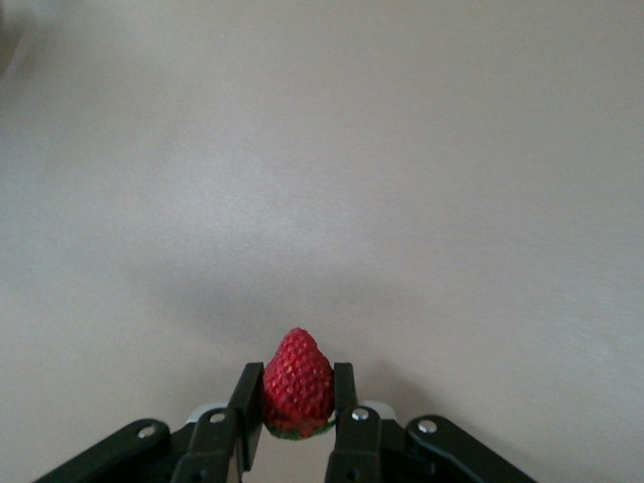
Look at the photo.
If I'm looking through this camera, how far away is the surface at column 20, row 164?
a. 0.182 m b. 0.314 m
Answer: b. 0.314 m
Can you estimate how far the surface at column 177, row 159 is from the surface at column 108, row 447?
a. 0.116 m b. 0.200 m
Answer: b. 0.200 m
How far does the surface at column 251, row 340 lie from the point of view of this shot?
a. 0.220 m b. 0.082 m c. 0.135 m d. 0.359 m
Answer: a. 0.220 m
How long would a straight line from the surface at column 530, row 194 to the surface at column 251, row 340 be?
a. 0.304 m b. 1.022 m c. 0.557 m d. 0.166 m
Answer: d. 0.166 m
From the camera's point of view, which is nearer: the surface at column 530, row 194 or the surface at column 108, row 447?
a. the surface at column 530, row 194 b. the surface at column 108, row 447
Answer: b. the surface at column 108, row 447
Tell me the distance from the camera to the surface at column 24, row 97.
a. 0.074 m b. 0.331 m c. 0.157 m d. 0.035 m
Answer: b. 0.331 m
